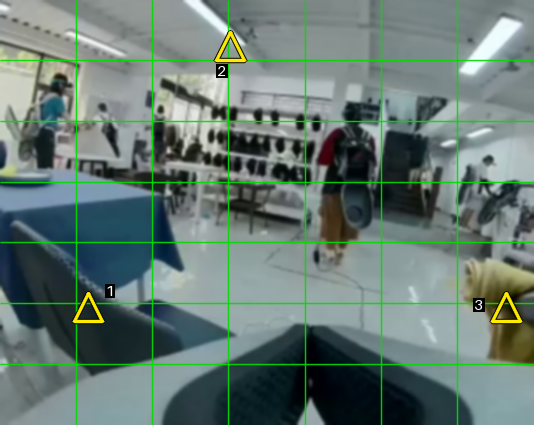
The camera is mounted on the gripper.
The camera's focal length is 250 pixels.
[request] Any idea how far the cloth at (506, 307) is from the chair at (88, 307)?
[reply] 0.52 m
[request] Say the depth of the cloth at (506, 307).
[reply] 0.17 m
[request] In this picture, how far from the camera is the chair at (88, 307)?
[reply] 0.34 m
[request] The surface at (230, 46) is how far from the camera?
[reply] 4.00 m
